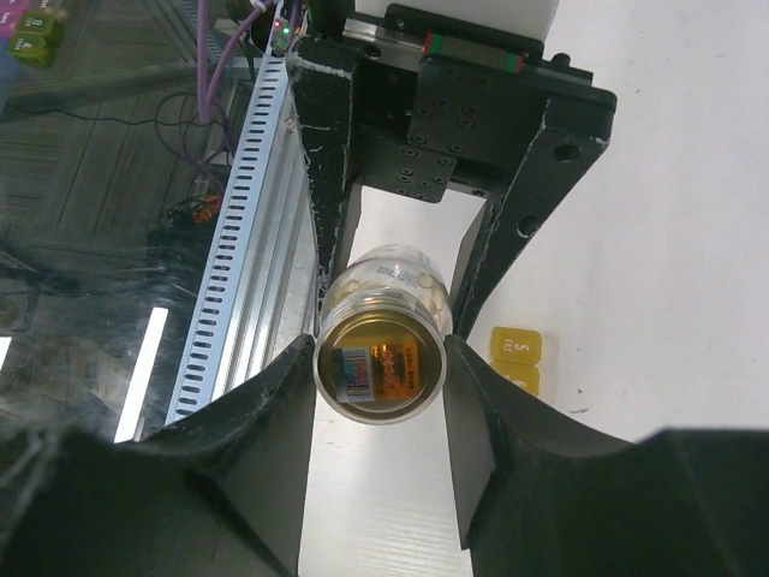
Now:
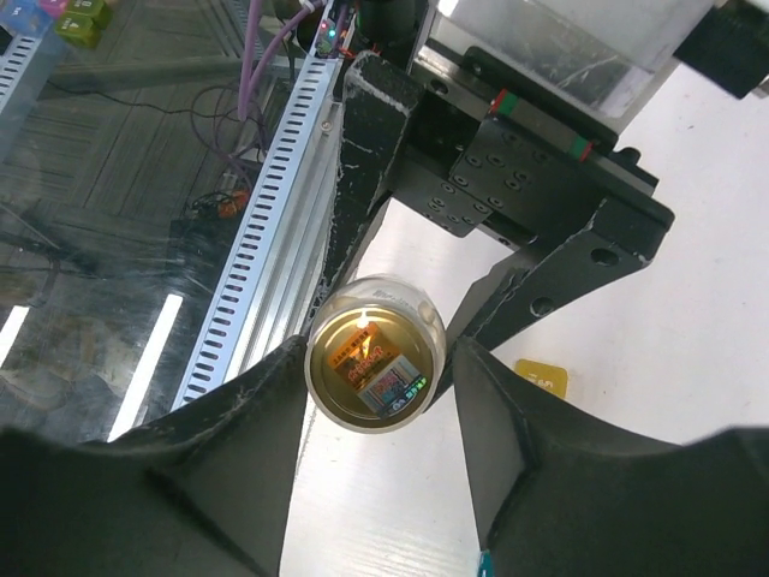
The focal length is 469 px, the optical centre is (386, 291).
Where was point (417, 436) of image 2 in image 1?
hidden
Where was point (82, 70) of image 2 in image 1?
[39, 89]
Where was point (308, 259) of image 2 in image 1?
[285, 252]
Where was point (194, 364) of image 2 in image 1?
[185, 366]
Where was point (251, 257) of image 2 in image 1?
[230, 258]
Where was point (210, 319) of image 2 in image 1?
[196, 321]
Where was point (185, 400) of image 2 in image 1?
[182, 401]
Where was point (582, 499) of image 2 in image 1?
on the gripper
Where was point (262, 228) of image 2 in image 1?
[238, 229]
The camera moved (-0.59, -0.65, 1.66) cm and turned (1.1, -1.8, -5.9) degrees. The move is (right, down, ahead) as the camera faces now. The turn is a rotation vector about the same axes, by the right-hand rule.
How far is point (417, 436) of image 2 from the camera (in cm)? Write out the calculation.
In image 1: hidden, so can't triangulate
Estimated depth ≈ 38.5 cm
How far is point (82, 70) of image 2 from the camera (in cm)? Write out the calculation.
In image 1: (39, 89)
Lens distortion: small
With the camera's turn undone = (39, 89) rotated by (-1.1, 1.8, 5.9) degrees = (85, 71)
Parallax in x = 85 - 82 = 3 px, too small to triangulate
Estimated depth ≈ 54.3 cm
